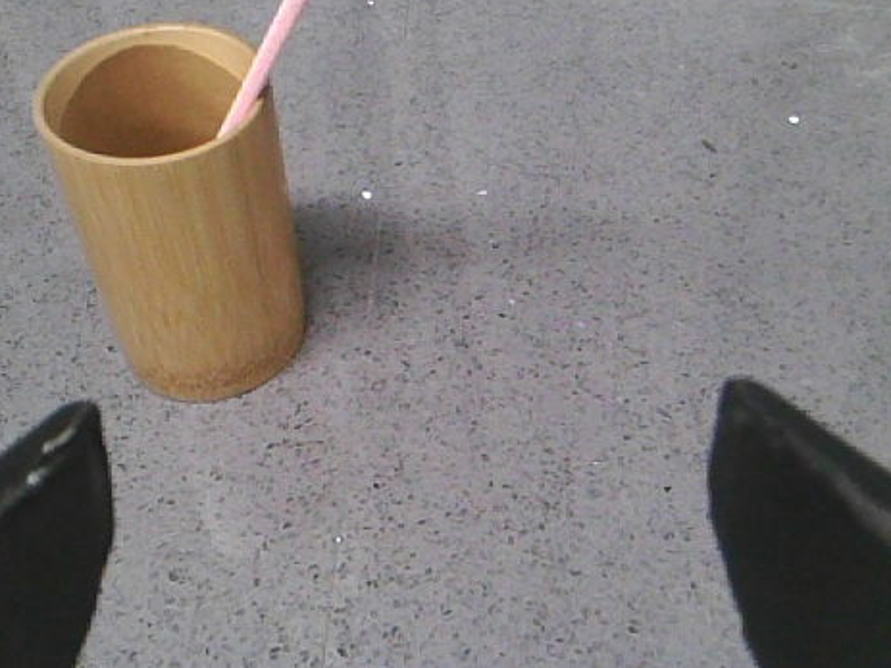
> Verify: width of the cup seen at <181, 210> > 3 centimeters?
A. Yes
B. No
A
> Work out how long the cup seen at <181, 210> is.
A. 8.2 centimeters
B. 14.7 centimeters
B
